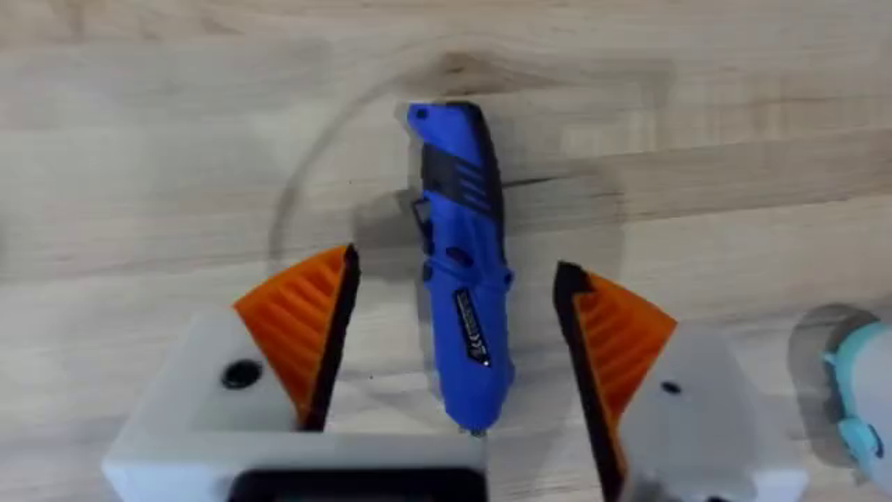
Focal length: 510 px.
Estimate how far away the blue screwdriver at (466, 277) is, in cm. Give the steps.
Real span ≈ 20.1 cm
Edges: (446, 101), (484, 432)
Apparent span = √((484 - 446)² + (432 - 101)²) = 333 px
Depth = focal length · real span / apparent span = 510 · 20.1 / 333 = 30.8 cm
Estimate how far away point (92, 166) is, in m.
0.300
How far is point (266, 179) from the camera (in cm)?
31.1
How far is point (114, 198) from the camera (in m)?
0.304
